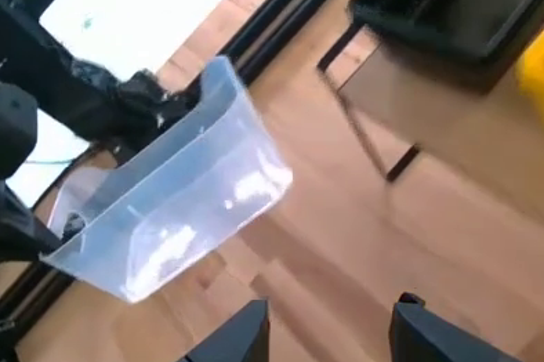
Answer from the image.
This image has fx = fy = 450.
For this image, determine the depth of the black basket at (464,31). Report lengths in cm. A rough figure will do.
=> 28cm or so.
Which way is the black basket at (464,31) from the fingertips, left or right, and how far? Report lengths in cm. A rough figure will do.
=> That's 10cm to the right.
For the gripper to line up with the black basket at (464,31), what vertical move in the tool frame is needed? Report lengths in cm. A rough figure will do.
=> Shift 8cm up to line up.
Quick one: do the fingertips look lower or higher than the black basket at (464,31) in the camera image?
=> In the camera image, the fingertips appear lower than the black basket at (464,31).
